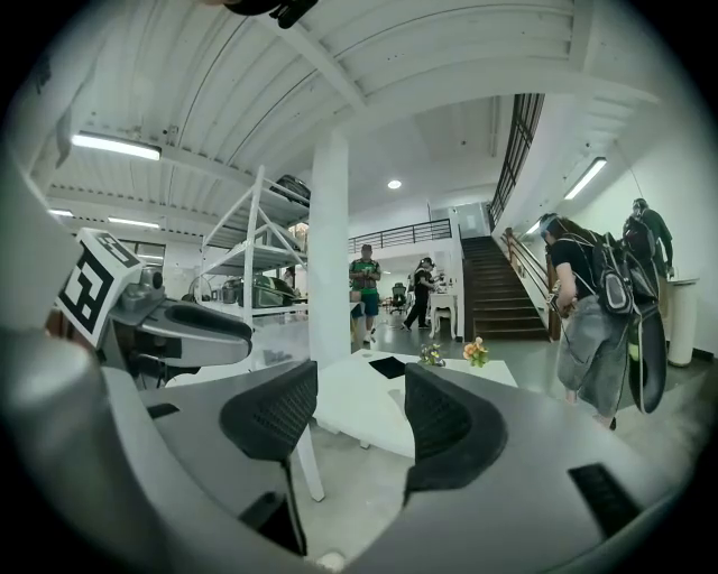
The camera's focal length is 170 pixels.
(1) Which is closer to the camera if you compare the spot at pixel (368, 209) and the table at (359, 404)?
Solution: the table at (359, 404)
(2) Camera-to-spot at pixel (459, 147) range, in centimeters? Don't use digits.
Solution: three hundred seventy-nine centimetres
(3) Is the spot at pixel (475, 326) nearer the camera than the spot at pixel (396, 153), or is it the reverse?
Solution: the spot at pixel (475, 326)
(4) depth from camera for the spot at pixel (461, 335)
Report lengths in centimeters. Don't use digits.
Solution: two hundred thirty-six centimetres
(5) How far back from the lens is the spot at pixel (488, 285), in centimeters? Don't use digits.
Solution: three hundred nine centimetres
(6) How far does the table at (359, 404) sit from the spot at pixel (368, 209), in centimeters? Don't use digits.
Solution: seven hundred eighty centimetres
